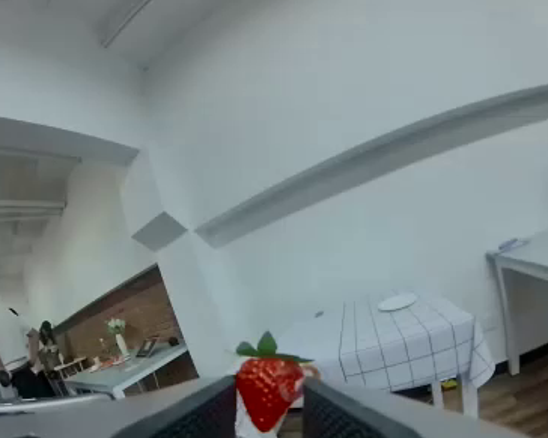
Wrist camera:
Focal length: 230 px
At what distance from the camera does the surface at x=115, y=306 appear (centimetres)?
202 centimetres

What's the difference between how far the surface at x=229, y=56 is and how far the strawberry at x=270, y=392 is from the camera (centimetres)?
133 centimetres

Work out how far the surface at x=241, y=306 is from the camera's viewpoint. Answer in centimetres.
142 centimetres

From where this photo was taken, how far away is the white plate at x=398, y=303 (centimetres)?
76 centimetres

How far away does the surface at x=265, y=297 sit from the point where this was shot (centimetres)?
136 centimetres

If you stretched a string from the surface at x=83, y=250 straight to the surface at x=241, y=306, how long would it be (centimetres)?
208 centimetres

Tell me if the surface at x=103, y=187 is nearer to the camera than 99 centimetres. Yes or no?
no

I'd like the distance from the camera to the surface at x=83, y=250. Answer in centimetres.
211 centimetres

